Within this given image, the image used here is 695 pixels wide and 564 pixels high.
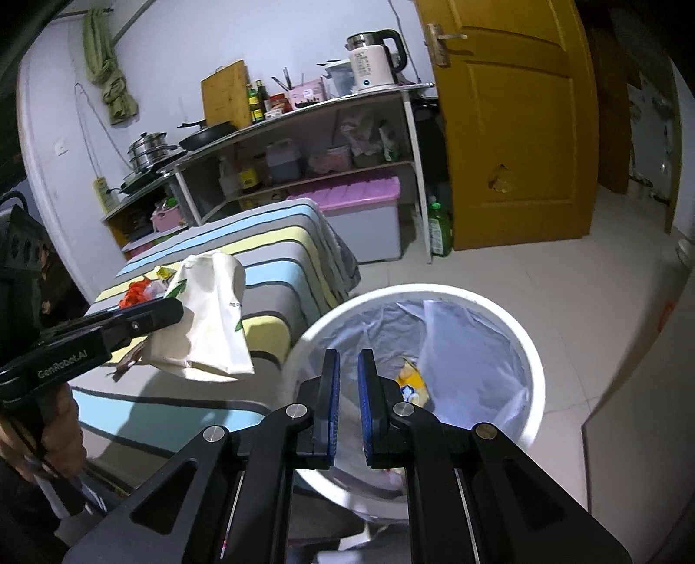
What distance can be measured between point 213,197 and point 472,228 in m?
1.277

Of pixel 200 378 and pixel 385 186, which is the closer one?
pixel 200 378

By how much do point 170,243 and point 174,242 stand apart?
24 mm

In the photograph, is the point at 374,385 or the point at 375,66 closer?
the point at 374,385

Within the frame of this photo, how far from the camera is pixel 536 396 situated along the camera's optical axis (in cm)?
16.0

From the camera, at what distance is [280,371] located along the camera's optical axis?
0.730 ft

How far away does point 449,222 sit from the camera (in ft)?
3.490

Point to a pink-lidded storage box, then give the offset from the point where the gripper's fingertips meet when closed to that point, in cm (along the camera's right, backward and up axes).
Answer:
(360,216), offset (5.8, -91.0, 33.5)

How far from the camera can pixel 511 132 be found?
2.490 feet

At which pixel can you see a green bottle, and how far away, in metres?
(439,229), 1.042 metres

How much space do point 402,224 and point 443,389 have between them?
1208 mm

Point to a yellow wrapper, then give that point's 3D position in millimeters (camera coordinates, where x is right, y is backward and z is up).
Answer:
(411,382), at (87, -334, -121)

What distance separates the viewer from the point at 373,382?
0.301ft

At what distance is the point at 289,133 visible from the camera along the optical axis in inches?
46.31

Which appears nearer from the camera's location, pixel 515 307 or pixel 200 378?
pixel 200 378

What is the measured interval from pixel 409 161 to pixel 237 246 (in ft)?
3.077

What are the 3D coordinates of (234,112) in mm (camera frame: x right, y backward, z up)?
(-571, -1066, 925)

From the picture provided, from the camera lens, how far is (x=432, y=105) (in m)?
1.002

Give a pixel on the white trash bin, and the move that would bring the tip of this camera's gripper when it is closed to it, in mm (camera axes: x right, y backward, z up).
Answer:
(532, 360), offset (162, -57, -24)

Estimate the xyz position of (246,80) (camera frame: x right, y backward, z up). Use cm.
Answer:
(-51.3, -99.8, 109.8)

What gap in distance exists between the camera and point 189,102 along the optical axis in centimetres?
108.1
